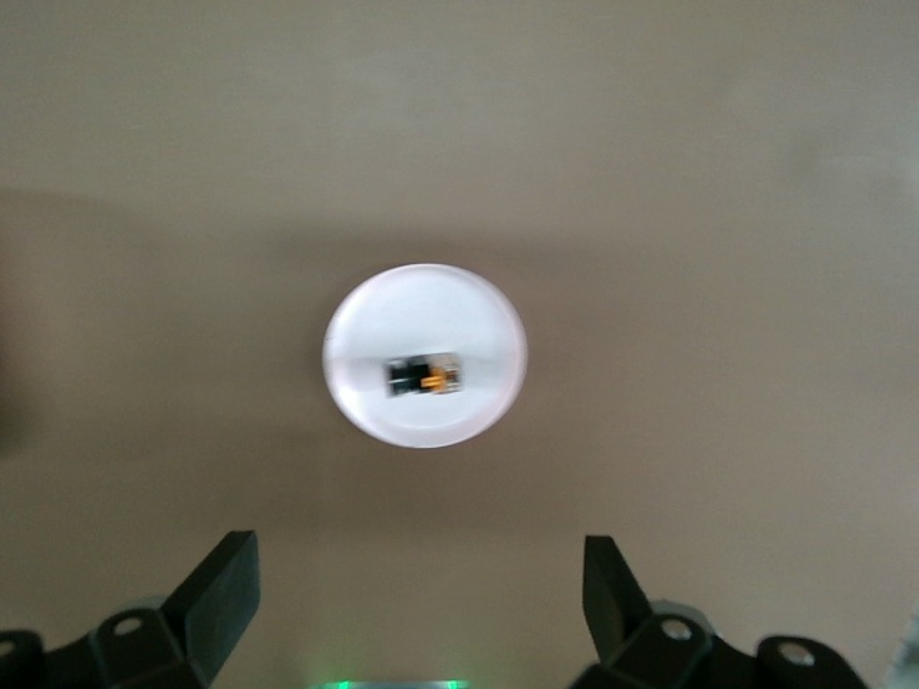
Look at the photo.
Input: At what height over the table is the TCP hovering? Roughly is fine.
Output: 38 cm
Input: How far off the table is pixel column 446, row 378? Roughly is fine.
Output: 3 cm
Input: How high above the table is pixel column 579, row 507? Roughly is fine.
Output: 0 cm
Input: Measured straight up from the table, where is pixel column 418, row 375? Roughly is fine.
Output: 4 cm
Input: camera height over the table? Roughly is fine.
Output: 51 cm
